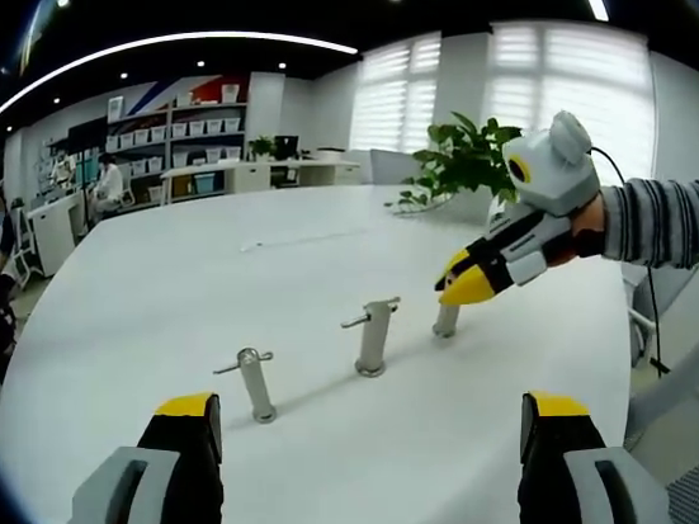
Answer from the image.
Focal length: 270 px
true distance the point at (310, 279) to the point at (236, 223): 33.6 cm
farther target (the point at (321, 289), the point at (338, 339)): the point at (321, 289)
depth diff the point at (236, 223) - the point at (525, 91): -114.0 cm
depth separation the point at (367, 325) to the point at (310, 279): 17.1 cm
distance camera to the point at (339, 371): 22.0 cm
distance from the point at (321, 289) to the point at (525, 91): 272.7 cm
